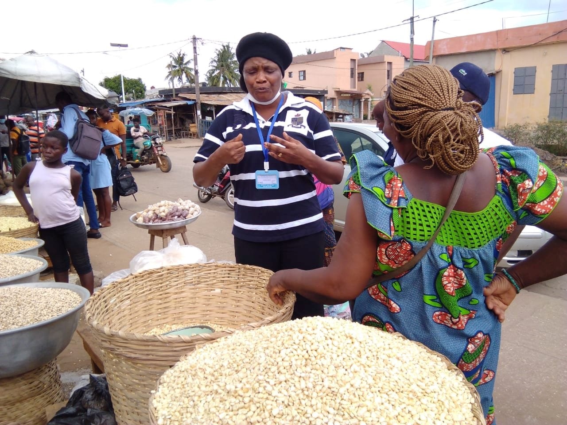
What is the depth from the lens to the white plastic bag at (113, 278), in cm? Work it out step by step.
Edges: (101, 282), (130, 270)
Actual size across the line of sight ≈ 23.9 cm
Apparent size = √((130 − 101)² + (282 − 270)²) = 31 px
Focal length ≈ 420 px
Distance = focal length × actual size / apparent size = 420 × 23.9 / 31 = 323.8 cm
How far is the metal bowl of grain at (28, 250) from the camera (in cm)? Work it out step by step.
Edges: (13, 238), (44, 241)
Actual size across the line of sight ≈ 23.0 cm
Apparent size = √((44 − 13)² + (241 − 238)²) = 31 px
Distance = focal length × actual size / apparent size = 420 × 23.0 / 31 = 311.6 cm
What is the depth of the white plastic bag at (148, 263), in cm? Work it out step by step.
Edges: (129, 264), (162, 256)
Actual size across the line of sight ≈ 26.0 cm
Apparent size = √((162 − 129)² + (264 − 256)²) = 34 px
Distance = focal length × actual size / apparent size = 420 × 26.0 / 34 = 321.2 cm
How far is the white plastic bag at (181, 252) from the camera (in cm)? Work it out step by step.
Edges: (163, 258), (205, 255)
Actual size across the line of sight ≈ 32.9 cm
Apparent size = √((205 − 163)² + (258 − 255)²) = 42 px
Distance = focal length × actual size / apparent size = 420 × 32.9 / 42 = 329.0 cm
